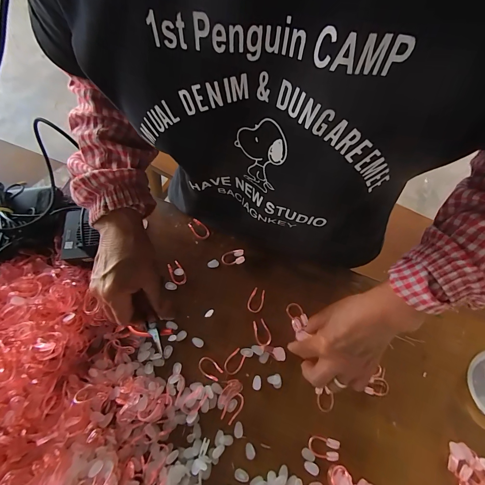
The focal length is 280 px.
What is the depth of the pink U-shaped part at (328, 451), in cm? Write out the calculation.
Opposite edges: (307, 442), (339, 448)
Real span: about 4.0 cm
Span in the image = sqrt((339 - 307)^2 + (448 - 442)^2) = 33 px
Distance = focal length * real span / span in the image = 280 * 4.0 / 33 = 33.9 cm
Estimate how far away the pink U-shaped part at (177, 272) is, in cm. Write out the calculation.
Opposite edges: (174, 260), (182, 285)
Real span: about 3.9 cm
Span in the image = sqrt((182 - 174)^2 + (285 - 260)^2) = 26 px
Distance = focal length * real span / span in the image = 280 * 3.9 / 26 = 42.0 cm
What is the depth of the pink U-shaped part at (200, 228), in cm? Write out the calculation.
Opposite edges: (191, 219), (207, 238)
Real span: about 4.0 cm
Span in the image = sqrt((207 - 191)^2 + (238 - 219)^2) = 25 px
Distance = focal length * real span / span in the image = 280 * 4.0 / 25 = 44.8 cm
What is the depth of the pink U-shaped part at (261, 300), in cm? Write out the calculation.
Opposite edges: (262, 289), (254, 313)
Real span: about 3.7 cm
Span in the image = sqrt((262 - 254)^2 + (313 - 289)^2) = 25 px
Distance = focal length * real span / span in the image = 280 * 3.7 / 25 = 41.4 cm
